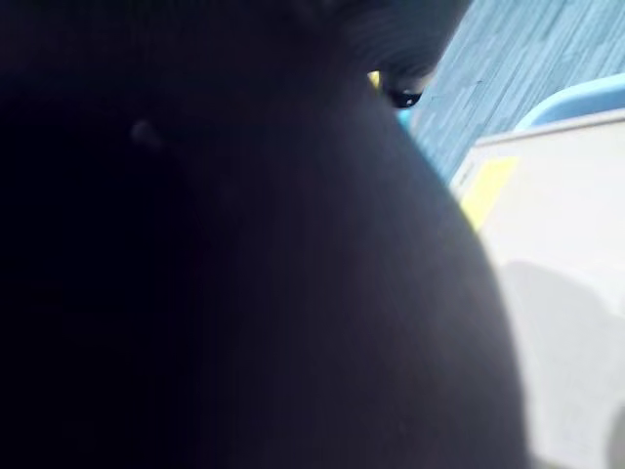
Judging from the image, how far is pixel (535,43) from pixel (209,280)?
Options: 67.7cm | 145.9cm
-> 145.9cm
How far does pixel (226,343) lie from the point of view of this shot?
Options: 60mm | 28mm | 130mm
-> 60mm
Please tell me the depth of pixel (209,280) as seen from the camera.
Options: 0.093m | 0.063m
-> 0.063m
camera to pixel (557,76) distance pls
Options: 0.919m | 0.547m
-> 0.919m
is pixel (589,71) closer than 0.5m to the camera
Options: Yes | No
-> No
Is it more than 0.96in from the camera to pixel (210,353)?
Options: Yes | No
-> Yes
